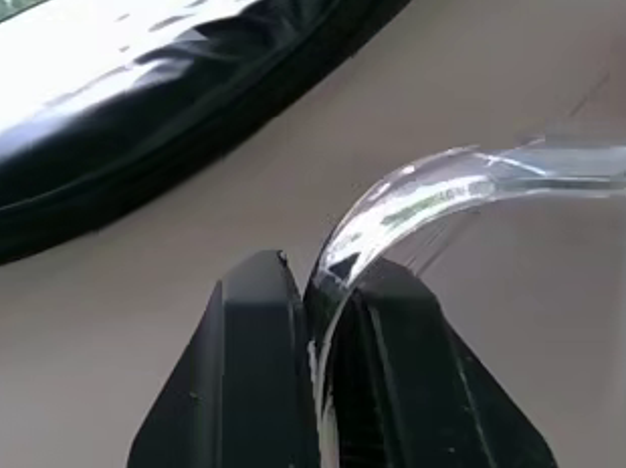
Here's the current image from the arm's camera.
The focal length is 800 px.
### Is it the surface at (392, 297) or the surface at (182, 85) that's farther from the camera?
Options: the surface at (392, 297) | the surface at (182, 85)
the surface at (182, 85)

### what depth is the surface at (249, 73) at
Options: 59 centimetres | 103 centimetres | 178 centimetres | 34 centimetres
34 centimetres

### What's the range from the camera to the surface at (433, 331)?
Options: 15 centimetres | 11 centimetres | 21 centimetres | 8 centimetres
8 centimetres

### camera to the surface at (528, 440) distance pls
Options: 7 centimetres | 12 centimetres | 4 centimetres
7 centimetres

### Distance of the surface at (13, 194) from the lens?
Options: 57 centimetres | 29 centimetres
29 centimetres

### Distance of the surface at (13, 194) relative to the surface at (528, 440)?
Options: 14 centimetres | 7 centimetres | 4 centimetres | 26 centimetres
26 centimetres

